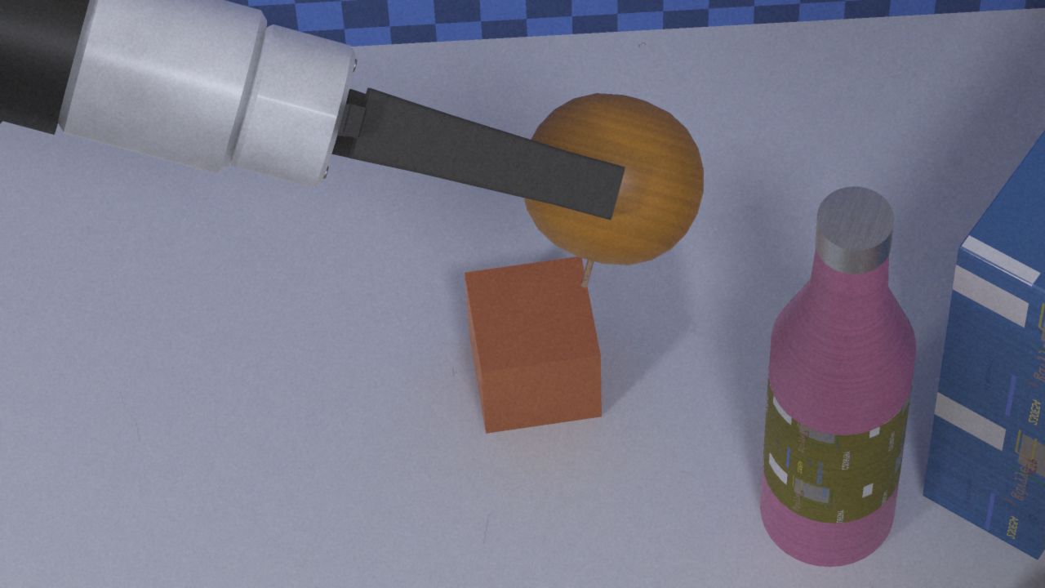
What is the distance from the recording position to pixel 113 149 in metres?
1.638

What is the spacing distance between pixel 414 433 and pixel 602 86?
0.694 ft

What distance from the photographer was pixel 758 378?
1.559 m

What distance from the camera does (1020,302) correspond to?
1.356 m

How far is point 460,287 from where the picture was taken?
5.218 ft

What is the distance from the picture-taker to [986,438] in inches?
57.16

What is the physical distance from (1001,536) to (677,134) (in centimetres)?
35.5

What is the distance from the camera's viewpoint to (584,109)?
1.233m

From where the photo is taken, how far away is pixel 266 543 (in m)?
1.520

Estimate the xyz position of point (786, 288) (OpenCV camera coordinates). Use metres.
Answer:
(0.123, -0.002, 1.585)

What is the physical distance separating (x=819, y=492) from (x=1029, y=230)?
0.164 meters

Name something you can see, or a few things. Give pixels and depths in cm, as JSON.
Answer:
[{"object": "cube", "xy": [534, 345], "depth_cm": 150.9}]

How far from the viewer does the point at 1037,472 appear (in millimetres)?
1447

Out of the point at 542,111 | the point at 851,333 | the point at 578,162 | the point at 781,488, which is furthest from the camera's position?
the point at 542,111

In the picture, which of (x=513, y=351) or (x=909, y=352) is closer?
(x=909, y=352)

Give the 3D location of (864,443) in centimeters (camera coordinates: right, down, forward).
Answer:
(14.2, 6.2, 141.7)

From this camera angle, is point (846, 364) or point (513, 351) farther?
point (513, 351)

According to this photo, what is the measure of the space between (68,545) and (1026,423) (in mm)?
429
